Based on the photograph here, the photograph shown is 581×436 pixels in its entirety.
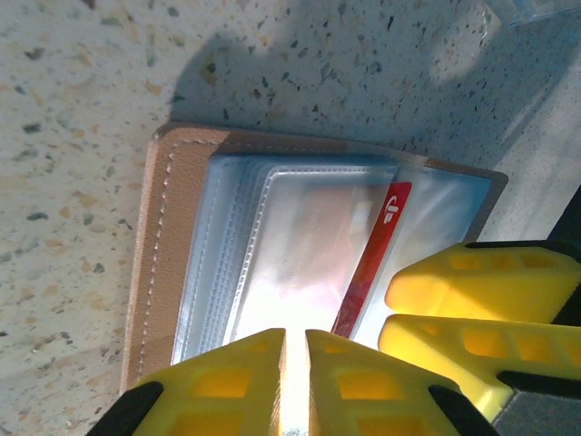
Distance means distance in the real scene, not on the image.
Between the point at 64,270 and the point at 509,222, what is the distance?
34.5 cm

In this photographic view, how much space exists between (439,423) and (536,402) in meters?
0.048

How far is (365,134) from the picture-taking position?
0.373 feet

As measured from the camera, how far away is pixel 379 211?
114 mm

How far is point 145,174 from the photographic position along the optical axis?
7.2 cm

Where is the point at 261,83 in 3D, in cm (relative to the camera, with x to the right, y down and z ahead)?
(-0.6, -3.0, 7.9)

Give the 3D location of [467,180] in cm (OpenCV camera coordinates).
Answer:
(7.5, -1.6, 14.9)

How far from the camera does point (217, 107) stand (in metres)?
0.075

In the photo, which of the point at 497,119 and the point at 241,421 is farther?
the point at 497,119

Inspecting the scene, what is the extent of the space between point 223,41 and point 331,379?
0.068 metres

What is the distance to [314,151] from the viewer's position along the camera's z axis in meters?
0.097

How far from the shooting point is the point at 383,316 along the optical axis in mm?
164

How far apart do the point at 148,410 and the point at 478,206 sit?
162 millimetres

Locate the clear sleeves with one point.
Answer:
[290,236]

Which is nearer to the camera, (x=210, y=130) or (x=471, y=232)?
(x=210, y=130)

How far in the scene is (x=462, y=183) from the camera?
14.7 cm

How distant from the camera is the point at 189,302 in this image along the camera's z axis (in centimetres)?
8.5
